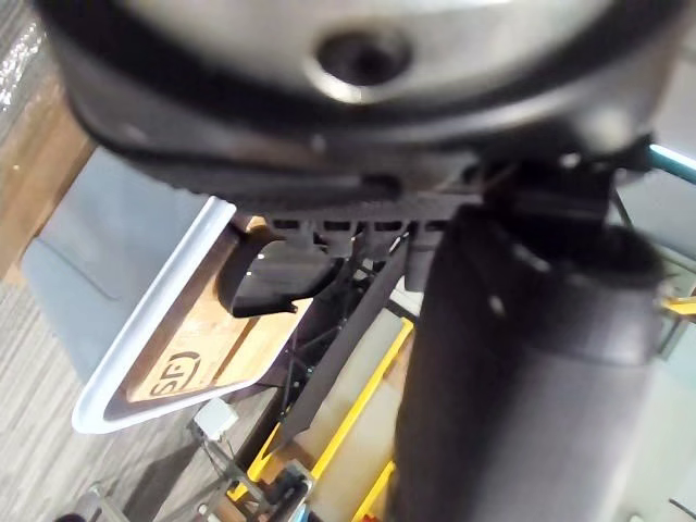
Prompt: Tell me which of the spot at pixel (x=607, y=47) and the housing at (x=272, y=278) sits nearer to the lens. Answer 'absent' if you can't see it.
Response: The spot at pixel (x=607, y=47).

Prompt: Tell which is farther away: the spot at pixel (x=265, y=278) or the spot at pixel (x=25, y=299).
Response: The spot at pixel (x=25, y=299).

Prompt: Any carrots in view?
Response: No.

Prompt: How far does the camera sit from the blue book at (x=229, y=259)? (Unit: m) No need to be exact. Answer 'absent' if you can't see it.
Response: absent

